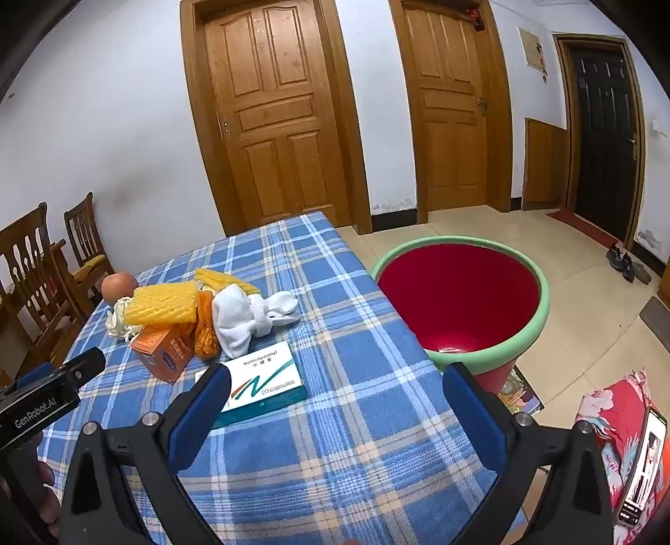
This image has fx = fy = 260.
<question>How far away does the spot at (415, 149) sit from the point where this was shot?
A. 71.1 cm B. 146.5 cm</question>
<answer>B. 146.5 cm</answer>
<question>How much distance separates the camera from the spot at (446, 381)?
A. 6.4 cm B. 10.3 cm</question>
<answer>B. 10.3 cm</answer>
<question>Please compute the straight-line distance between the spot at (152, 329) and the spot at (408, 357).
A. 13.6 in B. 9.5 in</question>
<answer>B. 9.5 in</answer>
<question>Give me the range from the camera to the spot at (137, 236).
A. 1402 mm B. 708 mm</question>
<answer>A. 1402 mm</answer>
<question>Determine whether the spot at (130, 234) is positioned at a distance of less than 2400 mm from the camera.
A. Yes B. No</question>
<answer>A. Yes</answer>
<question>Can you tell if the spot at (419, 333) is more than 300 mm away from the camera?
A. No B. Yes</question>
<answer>B. Yes</answer>
